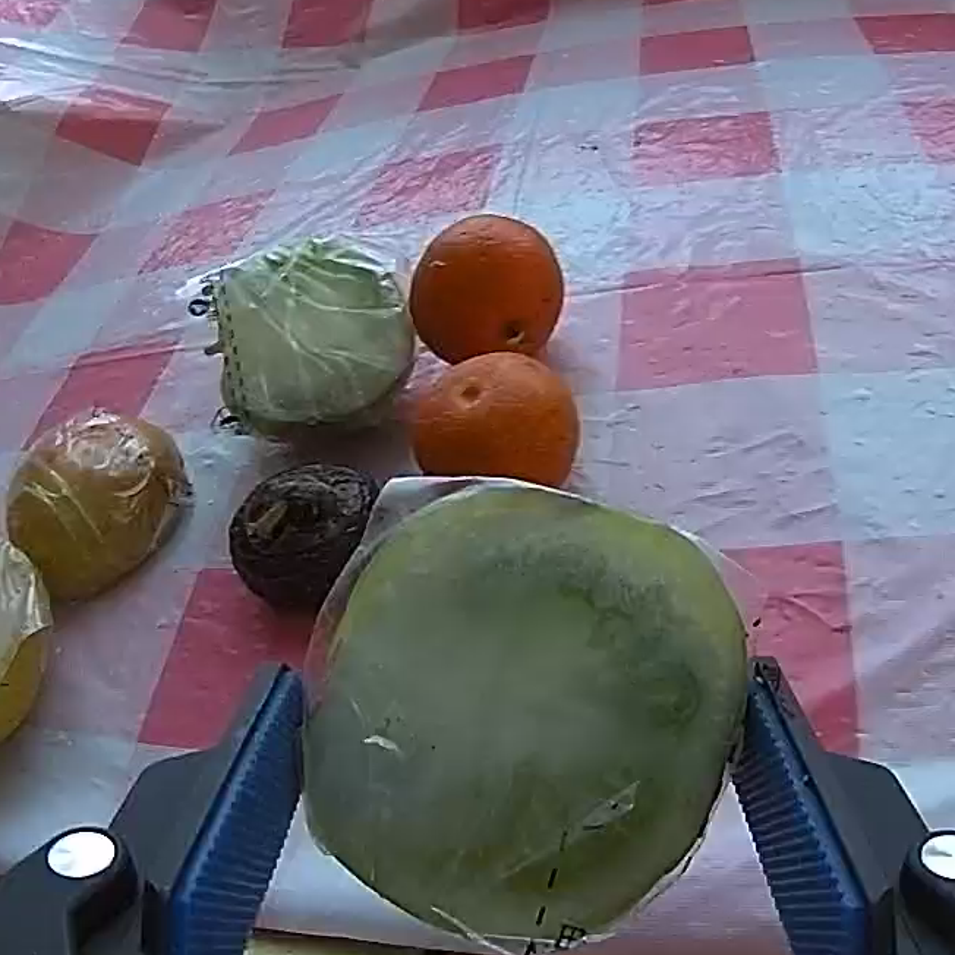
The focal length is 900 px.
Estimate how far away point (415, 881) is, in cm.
10.4
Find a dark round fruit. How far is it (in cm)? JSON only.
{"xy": [296, 533], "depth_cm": 21.4}
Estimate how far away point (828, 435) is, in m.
0.22
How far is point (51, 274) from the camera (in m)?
0.42
